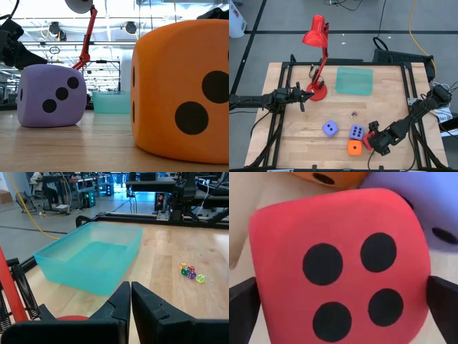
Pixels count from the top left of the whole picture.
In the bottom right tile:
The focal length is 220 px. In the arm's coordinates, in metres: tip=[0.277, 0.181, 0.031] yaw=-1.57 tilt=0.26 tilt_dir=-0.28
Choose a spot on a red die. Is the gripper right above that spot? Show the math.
Red die: at (341, 278)
Going straight down, the gripper lands at: (342, 285)
Gap right in the picture ≈ -0.003 m
Gap up in the picture ≈ 0.007 m
Picture right, in the arm's axes = (cos(yaw), sin(yaw)) = (cos(-1.57), sin(-1.57)) = (0.001, -1.000)
Picture up, in the arm's axes = (-sin(yaw), cos(yaw)) = (1.000, 0.001)
Move = gap right · picture right + gap up · picture up = -0.003 · (0.001, -1.000) + 0.007 · (1.000, 0.001) = (0.007, 0.003) m
New position = tip + move = (0.277, 0.181) + (0.007, 0.003) = (0.284, 0.184) m
Length of the move = √(0.007² + 0.003²) = 0.008 m
Lined up (within 0.02 m)? 0.008 < 0.02, so yes
